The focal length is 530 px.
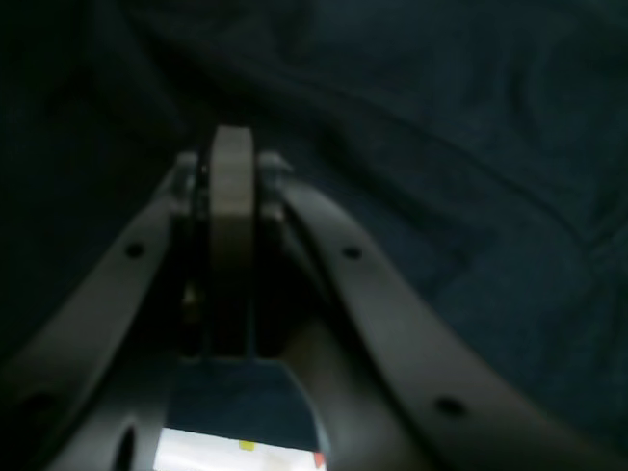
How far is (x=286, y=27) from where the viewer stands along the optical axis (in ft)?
0.568

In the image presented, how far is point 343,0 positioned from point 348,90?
0.029 m

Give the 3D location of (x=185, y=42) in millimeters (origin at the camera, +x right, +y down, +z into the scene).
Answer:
(-42, -63, 166)

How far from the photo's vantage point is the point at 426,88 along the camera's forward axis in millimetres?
185

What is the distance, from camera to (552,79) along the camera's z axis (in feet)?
0.640

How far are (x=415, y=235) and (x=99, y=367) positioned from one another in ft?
0.480

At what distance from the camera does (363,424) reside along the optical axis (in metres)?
0.071

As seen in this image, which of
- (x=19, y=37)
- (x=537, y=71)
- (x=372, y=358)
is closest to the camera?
(x=372, y=358)

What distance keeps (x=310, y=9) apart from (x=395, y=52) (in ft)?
0.105

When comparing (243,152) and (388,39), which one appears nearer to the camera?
(243,152)

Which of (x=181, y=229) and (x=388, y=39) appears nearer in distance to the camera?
(x=181, y=229)

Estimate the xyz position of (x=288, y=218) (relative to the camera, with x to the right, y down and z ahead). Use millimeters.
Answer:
(-5, -3, 95)

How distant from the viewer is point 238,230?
0.095 m

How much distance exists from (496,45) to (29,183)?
0.544 feet

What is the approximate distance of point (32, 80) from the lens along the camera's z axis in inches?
6.33

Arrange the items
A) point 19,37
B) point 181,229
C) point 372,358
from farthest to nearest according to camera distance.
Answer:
point 19,37
point 181,229
point 372,358

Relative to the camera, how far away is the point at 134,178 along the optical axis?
6.78 inches

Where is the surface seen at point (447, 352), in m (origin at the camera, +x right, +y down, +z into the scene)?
(0.016, 0.014, 0.068)

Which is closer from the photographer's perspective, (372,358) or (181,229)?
(372,358)

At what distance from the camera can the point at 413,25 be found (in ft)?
0.595

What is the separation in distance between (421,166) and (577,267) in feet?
0.231

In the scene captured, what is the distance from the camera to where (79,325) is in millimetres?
66
